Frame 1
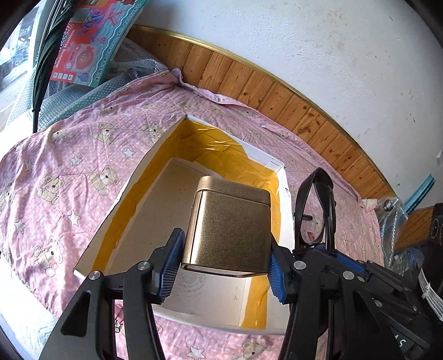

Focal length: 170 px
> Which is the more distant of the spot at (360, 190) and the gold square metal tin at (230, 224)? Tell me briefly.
The spot at (360, 190) is more distant.
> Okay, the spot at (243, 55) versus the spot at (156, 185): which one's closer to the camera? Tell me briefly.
The spot at (156, 185) is nearer.
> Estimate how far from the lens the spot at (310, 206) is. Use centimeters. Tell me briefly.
About 50.7cm from the camera.
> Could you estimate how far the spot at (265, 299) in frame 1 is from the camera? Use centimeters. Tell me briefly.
19.2cm, roughly.
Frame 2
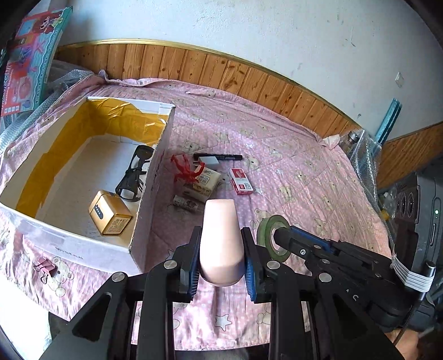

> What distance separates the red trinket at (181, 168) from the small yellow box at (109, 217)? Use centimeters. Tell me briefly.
It comes to 18.0cm.
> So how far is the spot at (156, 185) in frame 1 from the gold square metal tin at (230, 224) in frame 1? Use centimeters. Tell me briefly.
I'd say 26.9cm.
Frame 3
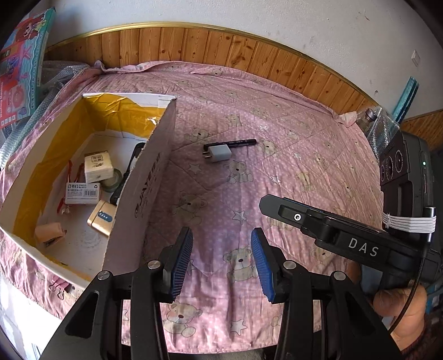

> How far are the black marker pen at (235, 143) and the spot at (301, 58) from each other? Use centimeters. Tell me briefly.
I'd say 53.8cm.
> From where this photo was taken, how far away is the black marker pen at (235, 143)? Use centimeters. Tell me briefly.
Estimated at 39.7cm.
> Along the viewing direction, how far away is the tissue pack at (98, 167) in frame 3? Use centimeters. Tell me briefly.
Its depth is about 24.3cm.
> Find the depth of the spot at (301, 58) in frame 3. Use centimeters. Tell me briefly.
It's 53.4cm away.
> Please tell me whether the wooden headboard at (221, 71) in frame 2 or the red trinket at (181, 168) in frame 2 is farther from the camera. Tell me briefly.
It would be the wooden headboard.
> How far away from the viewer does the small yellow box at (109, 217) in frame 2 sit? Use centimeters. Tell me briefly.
The camera is 19.6cm from the small yellow box at (109, 217) in frame 2.
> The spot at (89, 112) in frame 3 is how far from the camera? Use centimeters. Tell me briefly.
27.5cm, roughly.
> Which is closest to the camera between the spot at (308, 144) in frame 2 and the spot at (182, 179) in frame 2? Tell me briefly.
It looks like the spot at (182, 179) in frame 2 is nearer.
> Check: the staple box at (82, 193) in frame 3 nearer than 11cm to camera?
nope
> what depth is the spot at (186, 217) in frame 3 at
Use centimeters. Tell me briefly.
It's roughly 27.7cm from the lens.
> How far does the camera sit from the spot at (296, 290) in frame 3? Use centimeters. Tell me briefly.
Roughly 5.9cm.
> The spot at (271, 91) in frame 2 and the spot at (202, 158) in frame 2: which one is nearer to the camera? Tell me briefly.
The spot at (202, 158) in frame 2, it seems.
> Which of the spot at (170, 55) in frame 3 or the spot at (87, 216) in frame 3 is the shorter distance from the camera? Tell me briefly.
Going with the spot at (87, 216) in frame 3.
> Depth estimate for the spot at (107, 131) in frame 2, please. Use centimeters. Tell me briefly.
About 34.8cm.
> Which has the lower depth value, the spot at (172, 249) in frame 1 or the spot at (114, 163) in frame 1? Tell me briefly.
It looks like the spot at (172, 249) in frame 1 is nearer.
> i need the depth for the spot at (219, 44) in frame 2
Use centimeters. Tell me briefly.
Looks like 55.1cm.
